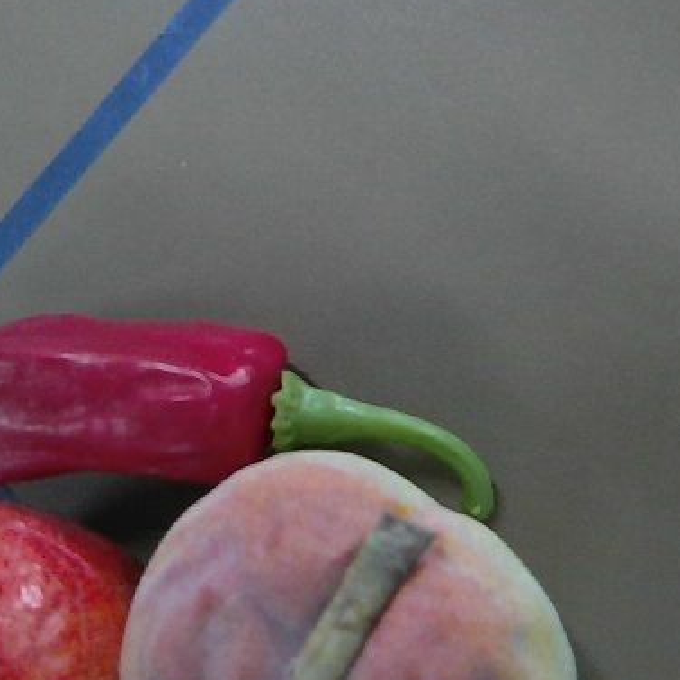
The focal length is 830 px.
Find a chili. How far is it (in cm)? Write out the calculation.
Location: (45, 394)
Endpoints: (146, 474), (153, 323)
Span in pixels = √((153 - 146)² + (474 - 323)²) = 151 px
Real span ≈ 3.3 cm
Depth = focal length × real span / span in pixels = 830 × 3.3 / 151 = 18.1 cm
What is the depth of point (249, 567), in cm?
14.0
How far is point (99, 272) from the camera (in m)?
0.22
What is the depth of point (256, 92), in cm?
21.2
